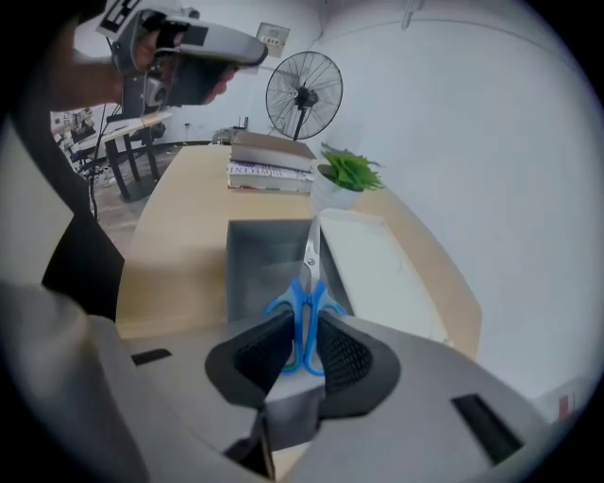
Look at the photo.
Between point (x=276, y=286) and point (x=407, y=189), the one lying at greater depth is point (x=407, y=189).
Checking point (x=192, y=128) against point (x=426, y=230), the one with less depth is point (x=426, y=230).
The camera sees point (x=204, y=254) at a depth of 19.0 cm.
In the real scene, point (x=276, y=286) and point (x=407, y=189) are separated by 98.6 cm, point to point.
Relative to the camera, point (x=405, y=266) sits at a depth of 20.6 cm.
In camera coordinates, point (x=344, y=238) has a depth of 20.3 cm.
